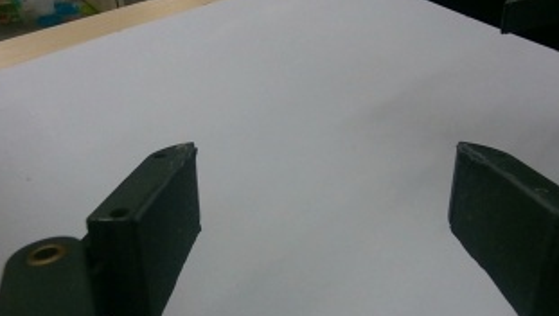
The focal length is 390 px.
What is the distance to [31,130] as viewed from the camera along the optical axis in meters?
0.32

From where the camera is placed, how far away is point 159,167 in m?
0.09

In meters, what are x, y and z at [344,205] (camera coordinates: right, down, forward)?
(0.048, 0.035, 0.289)

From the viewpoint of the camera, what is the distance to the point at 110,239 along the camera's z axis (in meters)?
0.07

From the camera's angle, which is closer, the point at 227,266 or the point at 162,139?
the point at 227,266

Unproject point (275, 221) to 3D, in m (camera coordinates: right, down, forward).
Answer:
(-0.002, 0.044, 0.274)

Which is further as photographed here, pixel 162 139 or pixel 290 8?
pixel 290 8

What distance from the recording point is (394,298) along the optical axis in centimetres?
24.1

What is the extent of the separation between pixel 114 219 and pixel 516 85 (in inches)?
18.09

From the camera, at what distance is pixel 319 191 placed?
29.7 cm

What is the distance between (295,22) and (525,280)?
0.46 meters

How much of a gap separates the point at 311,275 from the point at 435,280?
3.19 inches

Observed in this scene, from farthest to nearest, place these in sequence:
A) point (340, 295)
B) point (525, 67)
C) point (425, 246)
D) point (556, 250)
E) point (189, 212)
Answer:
point (525, 67) → point (425, 246) → point (340, 295) → point (189, 212) → point (556, 250)

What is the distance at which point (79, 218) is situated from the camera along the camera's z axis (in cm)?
26.5

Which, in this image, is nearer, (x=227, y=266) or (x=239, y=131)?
(x=227, y=266)

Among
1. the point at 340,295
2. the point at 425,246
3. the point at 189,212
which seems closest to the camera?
the point at 189,212

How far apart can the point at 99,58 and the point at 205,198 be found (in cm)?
21.9

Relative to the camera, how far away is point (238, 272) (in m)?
0.25

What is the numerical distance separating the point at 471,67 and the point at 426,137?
0.484ft

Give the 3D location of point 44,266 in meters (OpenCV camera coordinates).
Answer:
(-0.037, 0.017, 0.063)

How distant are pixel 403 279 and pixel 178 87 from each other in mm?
261

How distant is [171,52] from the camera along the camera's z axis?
417 millimetres

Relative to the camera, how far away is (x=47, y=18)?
1.67 metres
